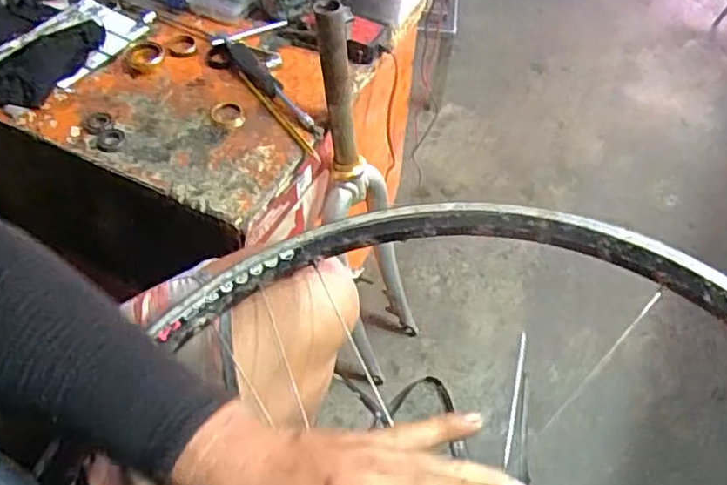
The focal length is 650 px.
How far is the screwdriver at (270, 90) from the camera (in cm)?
75.6
